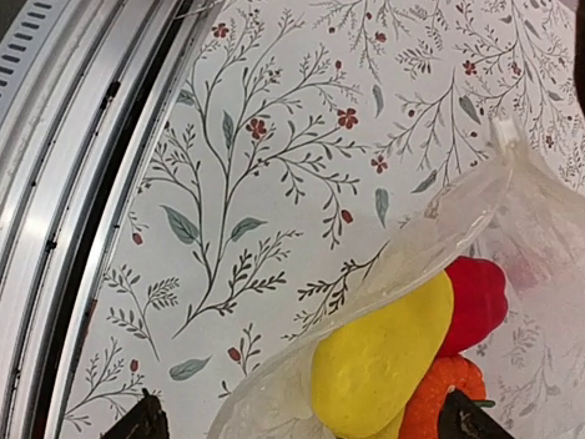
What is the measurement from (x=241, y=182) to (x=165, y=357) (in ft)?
0.445

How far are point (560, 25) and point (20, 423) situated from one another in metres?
0.738

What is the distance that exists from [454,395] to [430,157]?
11.68 inches

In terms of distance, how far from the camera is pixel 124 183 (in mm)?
285

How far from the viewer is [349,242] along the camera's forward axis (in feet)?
1.056

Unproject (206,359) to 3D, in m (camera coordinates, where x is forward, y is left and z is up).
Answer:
(0.278, 0.059, -0.097)

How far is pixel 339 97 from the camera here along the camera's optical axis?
0.342 meters

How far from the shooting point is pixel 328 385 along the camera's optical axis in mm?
201

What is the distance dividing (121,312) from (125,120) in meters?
0.138

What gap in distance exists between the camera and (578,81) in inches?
2.65

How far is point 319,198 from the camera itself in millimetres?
321

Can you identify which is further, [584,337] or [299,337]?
[584,337]

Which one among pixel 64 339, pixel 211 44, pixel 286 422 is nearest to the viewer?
pixel 64 339

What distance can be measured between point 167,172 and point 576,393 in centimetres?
46.0

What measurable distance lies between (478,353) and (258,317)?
0.197 meters

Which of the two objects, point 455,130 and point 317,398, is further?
point 455,130

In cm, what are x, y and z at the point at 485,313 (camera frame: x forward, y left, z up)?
(27.2, -13.5, -6.7)

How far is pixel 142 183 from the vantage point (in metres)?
0.288

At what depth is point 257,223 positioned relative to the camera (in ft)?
1.001

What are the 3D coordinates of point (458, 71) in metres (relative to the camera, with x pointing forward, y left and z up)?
(0.387, -0.167, 0.147)

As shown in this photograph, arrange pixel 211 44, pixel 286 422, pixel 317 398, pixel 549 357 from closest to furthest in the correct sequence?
pixel 317 398 → pixel 286 422 → pixel 211 44 → pixel 549 357

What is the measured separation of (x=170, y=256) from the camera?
284 mm

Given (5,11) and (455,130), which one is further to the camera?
(455,130)
